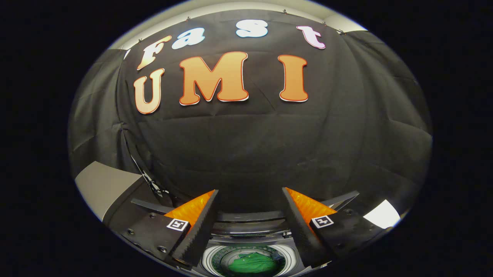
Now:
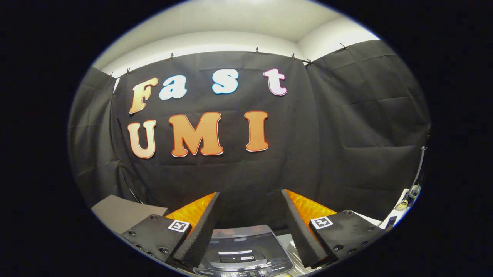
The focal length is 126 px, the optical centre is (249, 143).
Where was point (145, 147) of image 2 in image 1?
[149, 100]
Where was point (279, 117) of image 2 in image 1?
[320, 69]
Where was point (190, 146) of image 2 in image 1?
[204, 91]
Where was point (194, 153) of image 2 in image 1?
[208, 99]
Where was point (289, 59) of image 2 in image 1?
[321, 24]
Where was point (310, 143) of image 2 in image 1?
[354, 106]
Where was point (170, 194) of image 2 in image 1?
[177, 159]
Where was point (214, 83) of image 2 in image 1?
[238, 29]
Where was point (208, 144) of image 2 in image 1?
[228, 87]
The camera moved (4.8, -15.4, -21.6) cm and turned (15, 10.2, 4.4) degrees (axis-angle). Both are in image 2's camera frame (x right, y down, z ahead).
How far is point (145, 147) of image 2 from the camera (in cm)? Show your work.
Match in image 1: (149, 100)
Lens distortion: too large to triangulate
Depth by eye ~ 74.6 cm
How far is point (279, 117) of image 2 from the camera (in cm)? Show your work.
Match in image 1: (320, 69)
Lens distortion: too large to triangulate
Depth by eye ~ 92.4 cm
